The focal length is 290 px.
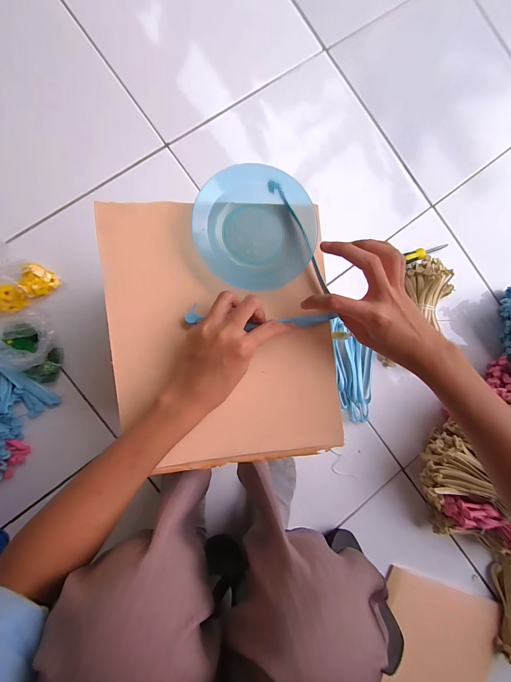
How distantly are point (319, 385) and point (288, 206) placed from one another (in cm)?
20.3

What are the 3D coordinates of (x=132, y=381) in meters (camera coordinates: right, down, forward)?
(-0.129, 0.042, 0.308)

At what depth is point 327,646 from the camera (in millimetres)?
192

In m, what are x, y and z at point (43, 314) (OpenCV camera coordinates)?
(-0.338, -0.042, 0.466)

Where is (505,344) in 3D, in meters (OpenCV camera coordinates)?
(0.522, 0.008, 0.612)

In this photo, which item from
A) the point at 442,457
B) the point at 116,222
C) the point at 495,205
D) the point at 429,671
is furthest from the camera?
the point at 495,205

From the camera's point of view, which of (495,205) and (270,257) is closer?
(270,257)

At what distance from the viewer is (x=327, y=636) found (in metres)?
0.20

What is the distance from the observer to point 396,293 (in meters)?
0.28

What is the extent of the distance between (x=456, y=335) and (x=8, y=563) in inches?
33.73

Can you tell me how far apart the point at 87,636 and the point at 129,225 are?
0.33 m

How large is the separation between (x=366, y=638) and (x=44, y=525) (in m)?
0.27

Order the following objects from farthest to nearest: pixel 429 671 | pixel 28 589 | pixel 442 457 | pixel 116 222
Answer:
pixel 429 671 > pixel 442 457 > pixel 116 222 > pixel 28 589

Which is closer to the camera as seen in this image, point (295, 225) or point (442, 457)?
point (295, 225)

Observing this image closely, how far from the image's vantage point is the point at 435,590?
0.57 metres

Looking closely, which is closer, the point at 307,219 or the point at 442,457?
the point at 307,219

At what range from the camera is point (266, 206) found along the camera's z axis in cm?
32.9

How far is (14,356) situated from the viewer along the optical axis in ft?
1.47

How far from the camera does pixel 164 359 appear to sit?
316mm

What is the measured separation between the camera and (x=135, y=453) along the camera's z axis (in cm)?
26.2

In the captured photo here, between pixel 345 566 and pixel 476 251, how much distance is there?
3.818 feet

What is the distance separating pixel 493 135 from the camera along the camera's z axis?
1.31m
